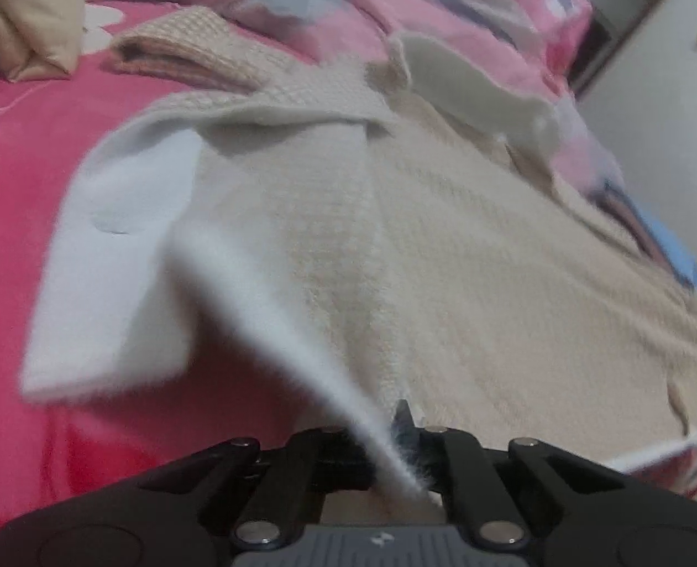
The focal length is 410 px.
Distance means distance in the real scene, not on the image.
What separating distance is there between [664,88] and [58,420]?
7.579 ft

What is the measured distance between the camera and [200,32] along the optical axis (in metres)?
0.35

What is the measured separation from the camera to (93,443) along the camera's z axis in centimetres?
11.8

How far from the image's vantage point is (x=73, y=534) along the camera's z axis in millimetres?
49

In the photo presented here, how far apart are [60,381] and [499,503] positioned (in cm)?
14.3

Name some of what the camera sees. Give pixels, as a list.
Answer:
- beige garment (18,9)

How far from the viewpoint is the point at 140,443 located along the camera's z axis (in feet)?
0.42

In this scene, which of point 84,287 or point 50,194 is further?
point 50,194

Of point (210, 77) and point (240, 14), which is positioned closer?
point (210, 77)

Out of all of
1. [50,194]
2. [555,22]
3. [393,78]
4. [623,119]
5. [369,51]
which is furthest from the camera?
[623,119]

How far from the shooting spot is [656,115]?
1439mm

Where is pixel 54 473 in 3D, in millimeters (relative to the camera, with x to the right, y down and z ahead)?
(-104, 62, 104)

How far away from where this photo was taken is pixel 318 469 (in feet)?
0.27

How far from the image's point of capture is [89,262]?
0.14 m

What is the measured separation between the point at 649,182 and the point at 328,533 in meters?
2.03

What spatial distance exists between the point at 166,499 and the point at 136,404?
87 millimetres

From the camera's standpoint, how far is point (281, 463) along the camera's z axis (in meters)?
0.08

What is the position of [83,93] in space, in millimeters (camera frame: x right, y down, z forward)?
(-209, -150, 246)
